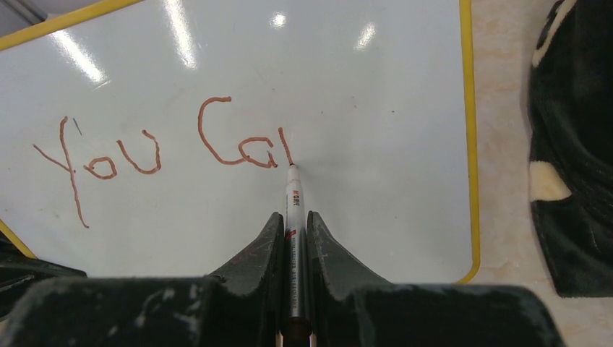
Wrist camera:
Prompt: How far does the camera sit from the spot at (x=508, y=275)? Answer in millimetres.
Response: roughly 293 mm

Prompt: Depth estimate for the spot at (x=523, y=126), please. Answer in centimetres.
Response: roughly 34.8 cm

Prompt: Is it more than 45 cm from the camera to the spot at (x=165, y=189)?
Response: no

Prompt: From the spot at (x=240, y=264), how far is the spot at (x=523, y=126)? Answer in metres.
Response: roughly 0.379 m

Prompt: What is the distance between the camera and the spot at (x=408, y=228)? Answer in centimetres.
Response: roughly 24.6 cm

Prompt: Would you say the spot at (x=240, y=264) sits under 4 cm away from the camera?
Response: no

